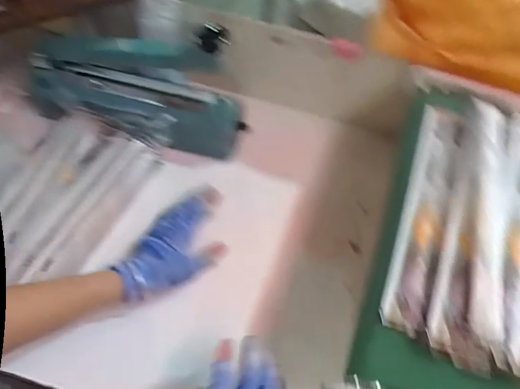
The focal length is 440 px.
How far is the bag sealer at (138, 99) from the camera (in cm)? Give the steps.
Opposite edges: (43, 112), (232, 97)
Actual size ≈ 27.1 cm
Size in the image = √((232 - 43)² + (112 - 97)²) = 190 px
Distance from the camera = focal length × actual size / size in the image = 440 × 27.1 / 190 = 62.8 cm
